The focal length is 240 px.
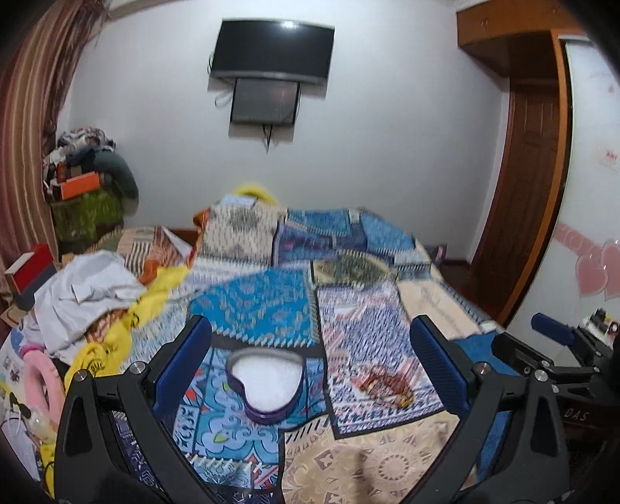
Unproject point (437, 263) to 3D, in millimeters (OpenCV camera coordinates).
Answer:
(938, 102, 1586)

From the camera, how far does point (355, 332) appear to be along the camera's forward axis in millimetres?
344

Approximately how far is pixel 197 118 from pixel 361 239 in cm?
127.5

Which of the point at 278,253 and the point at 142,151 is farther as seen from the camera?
the point at 142,151

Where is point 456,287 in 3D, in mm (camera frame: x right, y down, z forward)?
(1226, 316, 1726)

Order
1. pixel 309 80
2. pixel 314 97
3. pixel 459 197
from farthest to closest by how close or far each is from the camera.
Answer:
pixel 459 197, pixel 314 97, pixel 309 80

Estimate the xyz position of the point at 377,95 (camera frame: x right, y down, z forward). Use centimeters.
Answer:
(45.1, -105.1, 132.7)

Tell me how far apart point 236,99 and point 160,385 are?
4.973ft

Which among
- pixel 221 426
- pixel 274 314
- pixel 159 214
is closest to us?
pixel 221 426

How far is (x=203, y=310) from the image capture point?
356 mm

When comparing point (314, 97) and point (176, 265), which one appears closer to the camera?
point (176, 265)

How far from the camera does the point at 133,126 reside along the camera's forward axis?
1.143m

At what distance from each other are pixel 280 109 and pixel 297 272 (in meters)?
1.131

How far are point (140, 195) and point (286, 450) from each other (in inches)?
70.72

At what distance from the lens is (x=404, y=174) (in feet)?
5.282

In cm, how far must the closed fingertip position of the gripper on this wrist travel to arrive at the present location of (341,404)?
16.8

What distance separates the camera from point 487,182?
1724 mm

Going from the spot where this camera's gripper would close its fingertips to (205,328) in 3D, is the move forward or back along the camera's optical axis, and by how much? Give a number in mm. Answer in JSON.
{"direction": "back", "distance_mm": 26}

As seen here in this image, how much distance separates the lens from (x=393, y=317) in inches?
14.23

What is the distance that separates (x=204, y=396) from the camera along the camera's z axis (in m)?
0.234

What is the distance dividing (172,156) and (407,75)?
1.738m

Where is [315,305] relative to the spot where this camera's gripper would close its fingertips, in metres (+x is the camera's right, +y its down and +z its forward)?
(0.008, 0.067, 0.298)

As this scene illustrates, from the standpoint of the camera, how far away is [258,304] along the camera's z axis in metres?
0.412

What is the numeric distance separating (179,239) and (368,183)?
1.265 metres

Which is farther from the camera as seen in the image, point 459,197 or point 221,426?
point 459,197

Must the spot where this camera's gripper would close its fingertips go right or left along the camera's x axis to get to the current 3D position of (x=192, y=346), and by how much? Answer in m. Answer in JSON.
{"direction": "left", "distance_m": 0.051}

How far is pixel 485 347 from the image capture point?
0.304 meters
